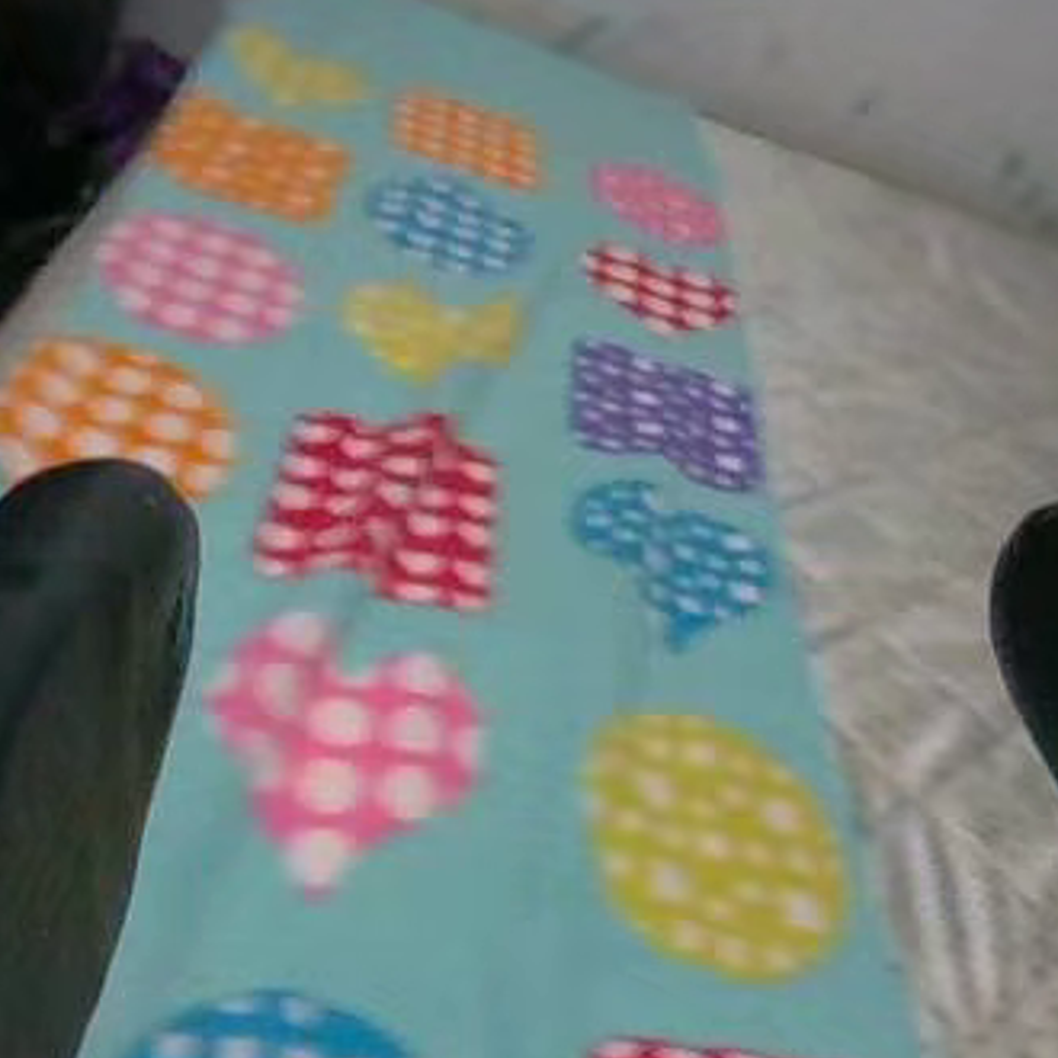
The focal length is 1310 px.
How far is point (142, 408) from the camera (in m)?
0.681
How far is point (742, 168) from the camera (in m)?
1.317
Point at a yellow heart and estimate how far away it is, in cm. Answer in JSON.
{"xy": [405, 328], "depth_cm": 83.7}
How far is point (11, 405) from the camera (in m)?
0.639
